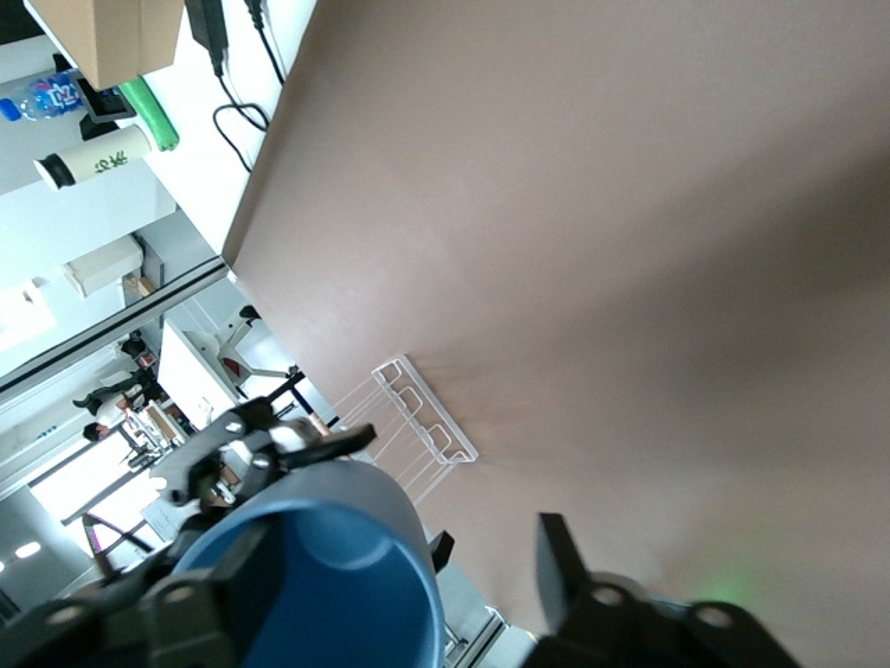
Question: what's the in-plane offset to the light-blue cup near (359, 604) from the tool tip's line
Use a full sentence.
Answer: To center the light-blue cup near (359, 604) on the tool axis, the gripper moves 2.5 cm to the left and 5.4 cm down.

Question: Quick one: depth of the light-blue cup near (359, 604)? Use a full sentence.
Answer: The z-distance from the camera to the light-blue cup near (359, 604) is 21.5 cm.

